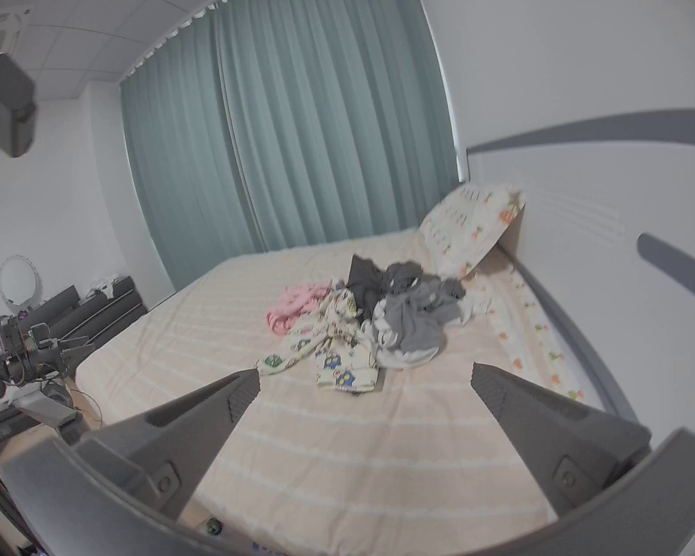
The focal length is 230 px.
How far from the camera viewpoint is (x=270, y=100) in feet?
4.374

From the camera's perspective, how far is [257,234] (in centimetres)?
146.9

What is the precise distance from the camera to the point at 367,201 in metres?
1.526

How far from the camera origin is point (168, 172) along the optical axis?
5.636 ft

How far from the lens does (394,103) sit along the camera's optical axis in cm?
123.9

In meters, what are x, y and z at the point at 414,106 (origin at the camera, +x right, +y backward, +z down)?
(0.443, -1.224, -1.138)

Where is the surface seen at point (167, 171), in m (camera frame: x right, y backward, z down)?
(-1.771, -1.717, -0.983)

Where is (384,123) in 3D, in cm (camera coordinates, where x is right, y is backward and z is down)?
(24.2, -130.6, -103.2)

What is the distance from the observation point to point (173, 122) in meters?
1.491

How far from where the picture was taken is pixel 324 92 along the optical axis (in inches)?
49.85

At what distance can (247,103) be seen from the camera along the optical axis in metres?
1.353

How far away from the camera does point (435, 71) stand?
1.074 meters
